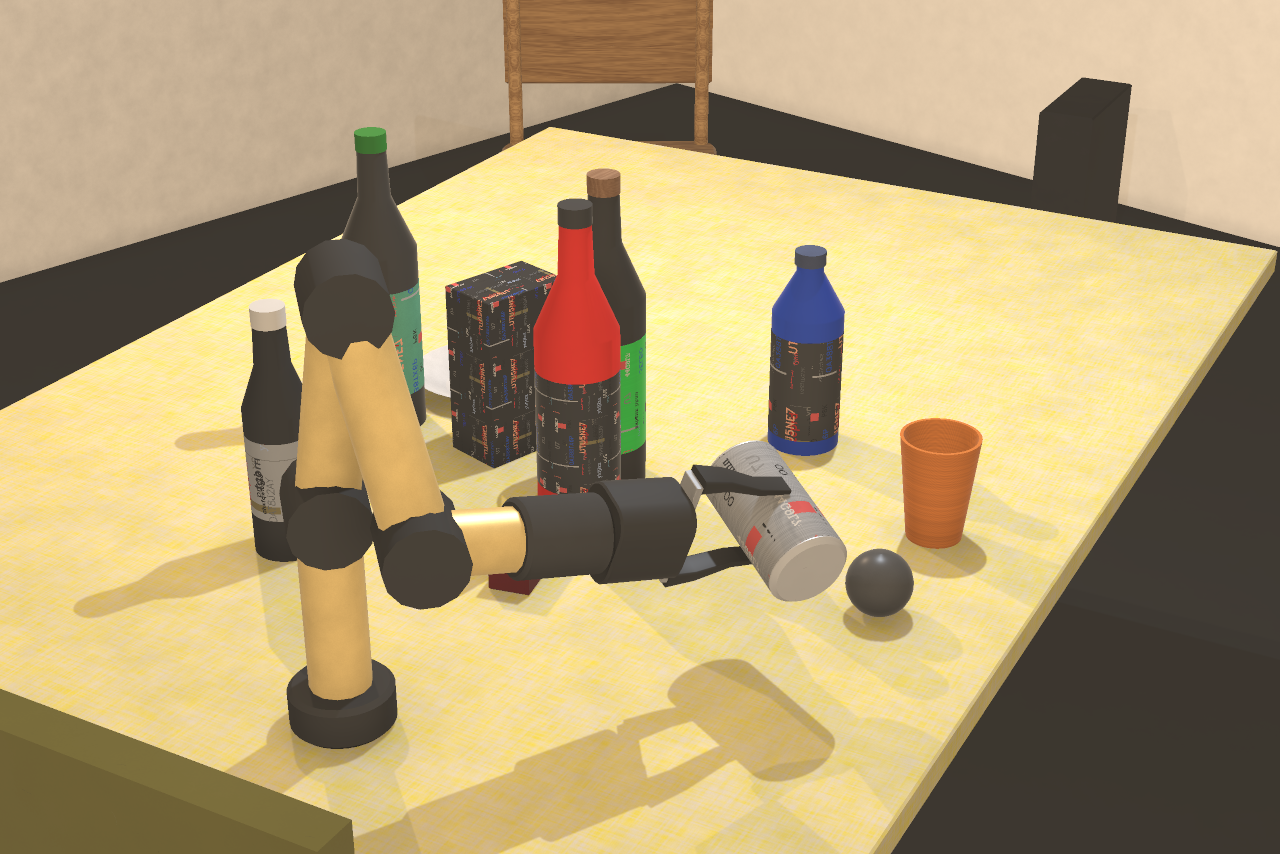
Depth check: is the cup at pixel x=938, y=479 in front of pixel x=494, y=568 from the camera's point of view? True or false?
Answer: False.
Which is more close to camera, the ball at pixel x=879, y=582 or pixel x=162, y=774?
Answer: Pixel x=162, y=774.
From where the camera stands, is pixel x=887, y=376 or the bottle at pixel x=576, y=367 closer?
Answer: The bottle at pixel x=576, y=367.
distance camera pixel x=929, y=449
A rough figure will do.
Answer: 1.7 m.
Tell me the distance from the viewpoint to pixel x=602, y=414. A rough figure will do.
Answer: 1.7 m.
